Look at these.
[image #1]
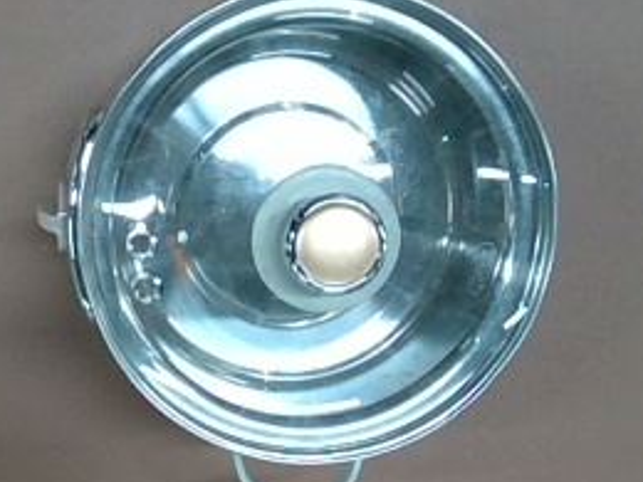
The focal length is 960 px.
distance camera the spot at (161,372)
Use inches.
about 19.6 in

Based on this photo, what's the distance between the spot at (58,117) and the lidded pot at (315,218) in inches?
about 8.9 in

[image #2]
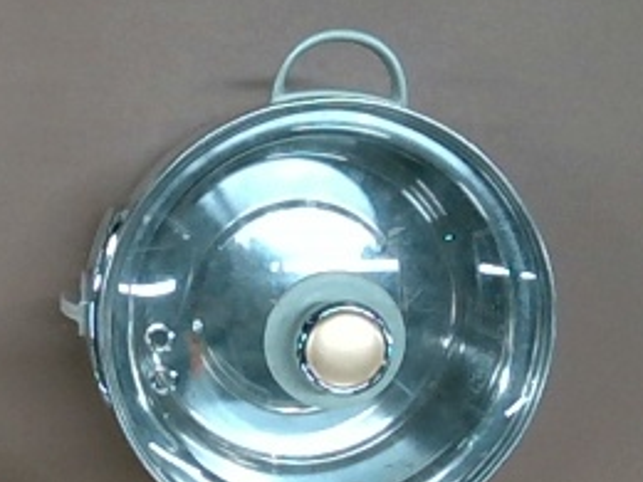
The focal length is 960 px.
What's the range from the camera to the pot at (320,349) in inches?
about 18.0 in

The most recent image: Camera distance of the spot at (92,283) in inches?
about 21.0 in

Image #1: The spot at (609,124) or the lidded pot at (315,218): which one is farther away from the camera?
the spot at (609,124)

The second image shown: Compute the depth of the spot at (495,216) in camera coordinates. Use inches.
about 21.6 in

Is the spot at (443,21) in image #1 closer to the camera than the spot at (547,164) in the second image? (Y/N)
Y

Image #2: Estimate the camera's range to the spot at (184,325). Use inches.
about 22.6 in

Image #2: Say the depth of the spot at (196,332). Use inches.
about 22.8 in

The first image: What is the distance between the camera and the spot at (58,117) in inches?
about 23.0 in

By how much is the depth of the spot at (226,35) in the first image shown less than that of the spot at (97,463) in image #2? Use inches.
5.3 in

